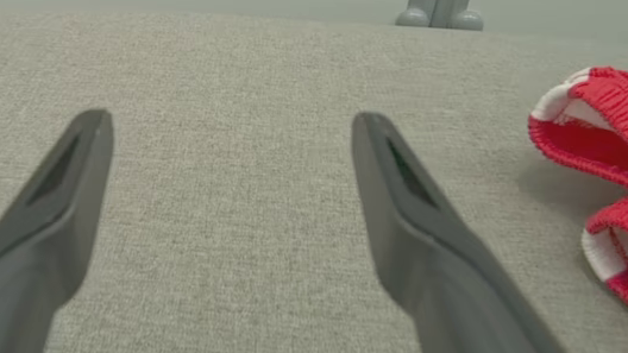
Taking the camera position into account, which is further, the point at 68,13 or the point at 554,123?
the point at 68,13

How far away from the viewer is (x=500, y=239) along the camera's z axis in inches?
9.73

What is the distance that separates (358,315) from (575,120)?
4.64 inches

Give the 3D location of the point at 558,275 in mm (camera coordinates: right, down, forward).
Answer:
(89, 35, 237)

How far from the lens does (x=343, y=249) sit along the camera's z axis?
0.233 m

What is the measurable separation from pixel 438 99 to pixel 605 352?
0.148 metres

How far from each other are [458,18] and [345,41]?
0.405m

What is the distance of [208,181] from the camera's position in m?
0.253

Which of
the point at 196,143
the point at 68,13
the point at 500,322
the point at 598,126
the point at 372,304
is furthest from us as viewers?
the point at 68,13

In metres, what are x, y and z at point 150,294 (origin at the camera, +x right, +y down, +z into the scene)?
(-0.058, 0.042, 0.209)

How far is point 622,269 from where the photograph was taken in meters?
0.232

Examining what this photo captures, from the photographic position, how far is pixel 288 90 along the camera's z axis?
0.315 m

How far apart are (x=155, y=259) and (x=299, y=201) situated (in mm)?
65

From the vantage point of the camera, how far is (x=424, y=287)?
8.2 cm

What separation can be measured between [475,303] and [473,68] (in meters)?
0.305

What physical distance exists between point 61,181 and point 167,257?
5.64 inches

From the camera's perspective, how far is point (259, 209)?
0.799ft

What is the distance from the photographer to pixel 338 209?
0.248m

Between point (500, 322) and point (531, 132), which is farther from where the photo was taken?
point (531, 132)

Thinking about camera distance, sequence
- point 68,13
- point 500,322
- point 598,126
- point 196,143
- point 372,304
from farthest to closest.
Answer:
point 68,13 > point 196,143 > point 598,126 > point 372,304 > point 500,322

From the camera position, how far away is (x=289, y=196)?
0.252m

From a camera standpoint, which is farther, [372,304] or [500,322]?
[372,304]

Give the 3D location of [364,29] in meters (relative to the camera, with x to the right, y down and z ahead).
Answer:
(0.036, -0.103, 0.404)
